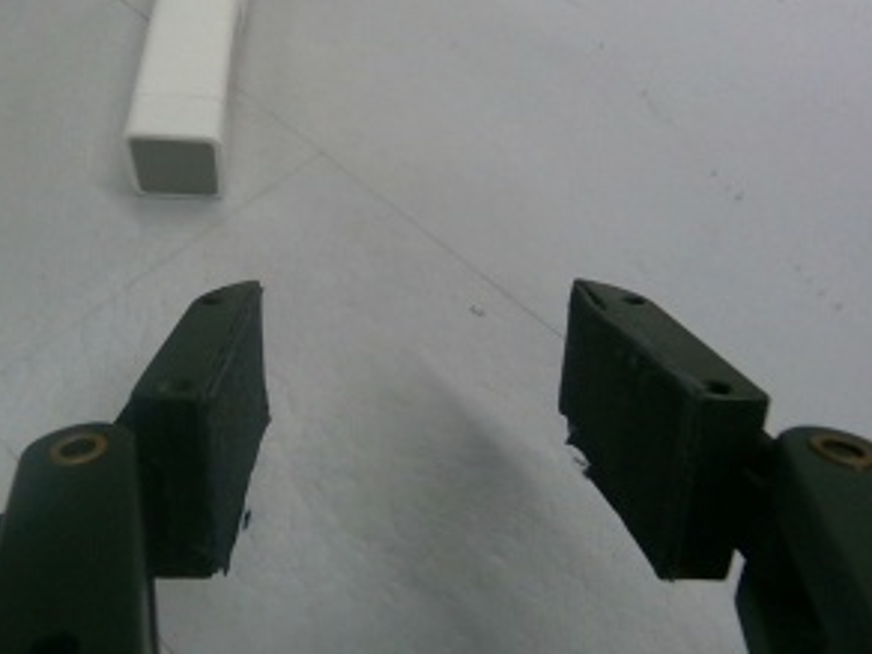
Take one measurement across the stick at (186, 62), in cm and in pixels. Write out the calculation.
True span ~ 2.0 cm
Edges: (140, 55), (232, 70)
Apparent span = sqrt((232 - 140)**2 + (70 - 55)**2) = 93 px
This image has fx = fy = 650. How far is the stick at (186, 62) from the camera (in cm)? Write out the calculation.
Distance = focal length * true span / apparent span = 650 * 2.0 / 93 = 14.0 cm
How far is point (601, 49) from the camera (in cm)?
19.5
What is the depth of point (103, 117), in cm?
15.8
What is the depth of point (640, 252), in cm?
15.3
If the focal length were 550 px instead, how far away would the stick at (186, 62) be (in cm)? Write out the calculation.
Distance = focal length * true span / apparent span = 550 * 2.0 / 93 = 11.8 cm
